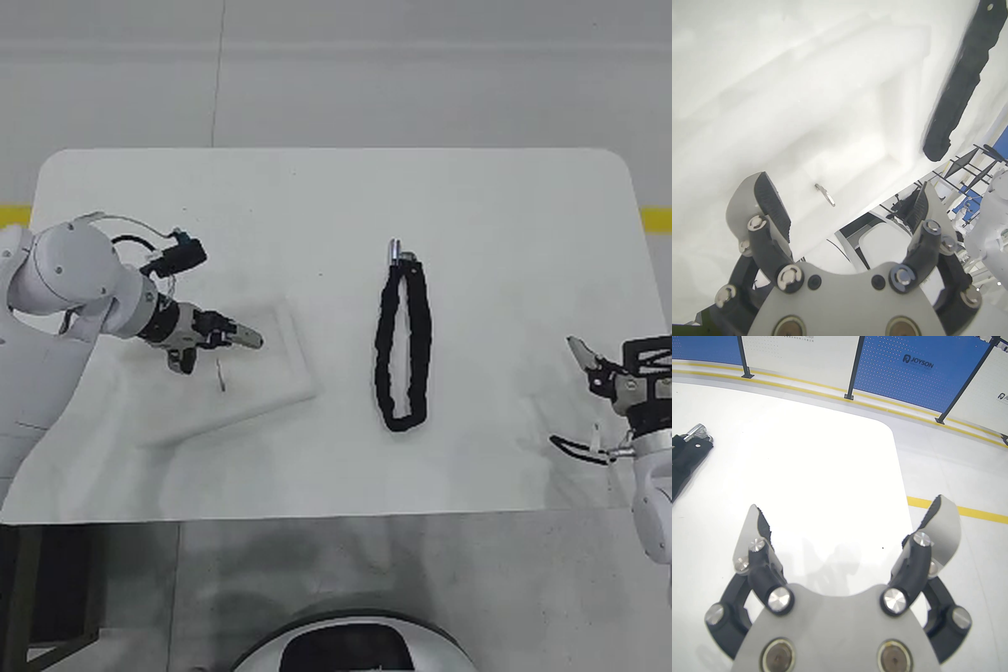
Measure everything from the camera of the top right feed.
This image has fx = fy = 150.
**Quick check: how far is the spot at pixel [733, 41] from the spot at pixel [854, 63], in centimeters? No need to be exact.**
About 9 cm.

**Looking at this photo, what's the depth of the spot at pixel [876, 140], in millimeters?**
The depth is 199 mm.

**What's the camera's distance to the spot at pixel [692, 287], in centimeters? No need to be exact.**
Maybe 17 cm.

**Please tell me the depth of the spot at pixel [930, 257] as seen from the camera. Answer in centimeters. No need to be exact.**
It's about 7 cm away.

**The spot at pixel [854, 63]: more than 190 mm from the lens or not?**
No

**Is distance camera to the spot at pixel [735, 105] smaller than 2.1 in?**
No

